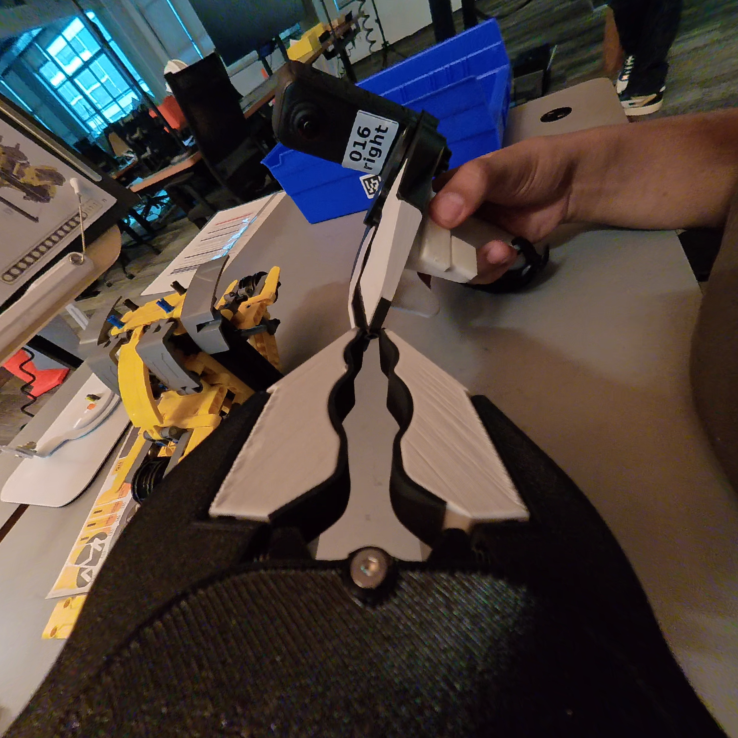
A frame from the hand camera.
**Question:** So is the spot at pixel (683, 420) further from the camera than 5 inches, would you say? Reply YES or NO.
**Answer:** YES

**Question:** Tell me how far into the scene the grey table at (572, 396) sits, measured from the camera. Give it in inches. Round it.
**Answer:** 7

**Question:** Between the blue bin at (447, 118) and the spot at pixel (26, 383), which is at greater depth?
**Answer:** spot at pixel (26, 383)

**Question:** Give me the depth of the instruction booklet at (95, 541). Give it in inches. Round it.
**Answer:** 11

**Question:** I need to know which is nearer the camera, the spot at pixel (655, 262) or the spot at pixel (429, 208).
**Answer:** spot at pixel (429, 208)

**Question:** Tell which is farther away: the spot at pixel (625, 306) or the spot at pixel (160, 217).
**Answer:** spot at pixel (160, 217)

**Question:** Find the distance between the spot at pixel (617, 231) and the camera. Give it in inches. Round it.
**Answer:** 10

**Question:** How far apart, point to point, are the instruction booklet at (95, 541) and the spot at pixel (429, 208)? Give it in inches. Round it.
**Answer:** 15

